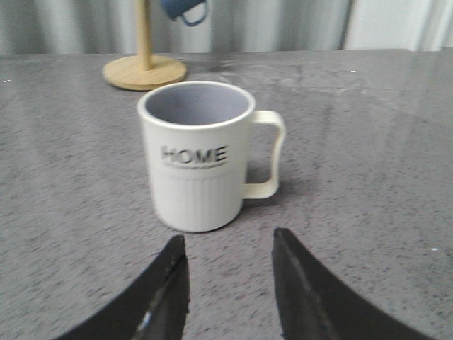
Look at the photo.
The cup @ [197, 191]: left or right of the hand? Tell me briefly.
Hmm, left.

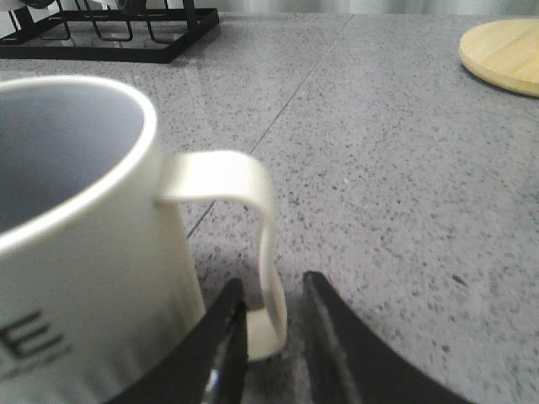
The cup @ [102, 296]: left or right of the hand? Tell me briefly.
Hmm, left.

